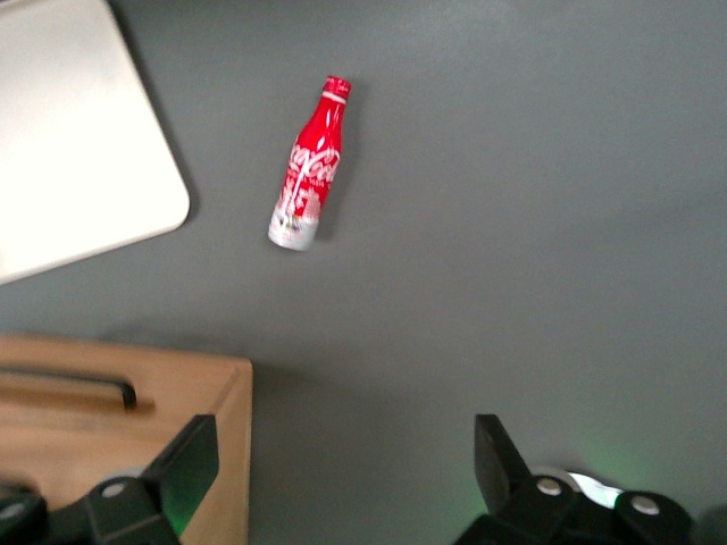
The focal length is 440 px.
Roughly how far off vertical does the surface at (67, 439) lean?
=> 2°
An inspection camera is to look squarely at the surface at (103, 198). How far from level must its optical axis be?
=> 90°
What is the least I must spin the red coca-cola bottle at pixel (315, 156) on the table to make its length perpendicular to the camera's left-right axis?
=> 19°
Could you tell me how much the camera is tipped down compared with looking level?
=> 73°
